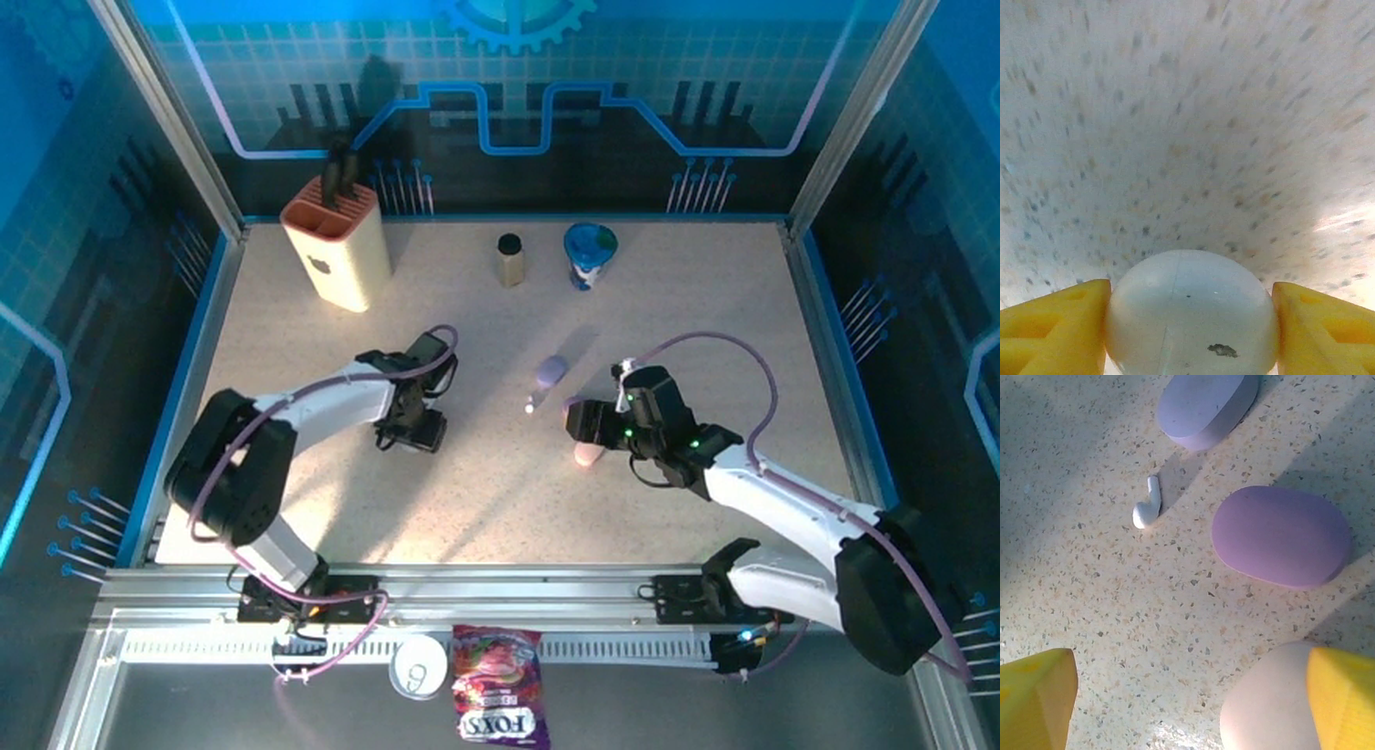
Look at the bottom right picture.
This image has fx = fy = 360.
The purple case seen at (1282, 536), left or right of the fingertips, and how much? Reply in plain English.
Close to 38 millimeters right.
What's the distance to the lavender case seen at (1207, 389) from the camera position? Reply in plain English.
Around 180 millimeters.
how do i move the hand so it points straight at the lavender case seen at (1207, 389), left/right and up/down
Reply in plain English.
Move the gripper 9 millimeters right and 58 millimeters up.
